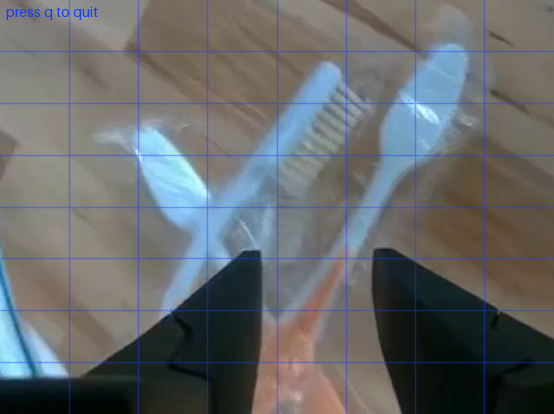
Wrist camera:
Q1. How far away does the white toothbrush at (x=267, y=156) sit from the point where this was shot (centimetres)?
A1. 14.6

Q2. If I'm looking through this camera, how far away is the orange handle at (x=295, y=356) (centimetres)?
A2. 14.8

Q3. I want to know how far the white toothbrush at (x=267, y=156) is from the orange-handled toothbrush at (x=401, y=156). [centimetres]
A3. 3.8

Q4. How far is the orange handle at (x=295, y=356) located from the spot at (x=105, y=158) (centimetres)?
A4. 8.6

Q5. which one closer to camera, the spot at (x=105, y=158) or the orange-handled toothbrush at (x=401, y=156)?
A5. orange-handled toothbrush at (x=401, y=156)

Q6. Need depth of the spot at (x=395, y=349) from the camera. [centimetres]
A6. 9.0

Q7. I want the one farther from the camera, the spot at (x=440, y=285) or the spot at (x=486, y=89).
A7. spot at (x=486, y=89)

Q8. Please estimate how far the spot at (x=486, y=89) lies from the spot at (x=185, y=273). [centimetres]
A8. 10.0

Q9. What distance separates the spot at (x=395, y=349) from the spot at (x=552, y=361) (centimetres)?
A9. 3.2

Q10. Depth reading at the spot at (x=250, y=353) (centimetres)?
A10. 8.4

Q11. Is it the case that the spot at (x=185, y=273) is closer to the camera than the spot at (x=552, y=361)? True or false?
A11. False.

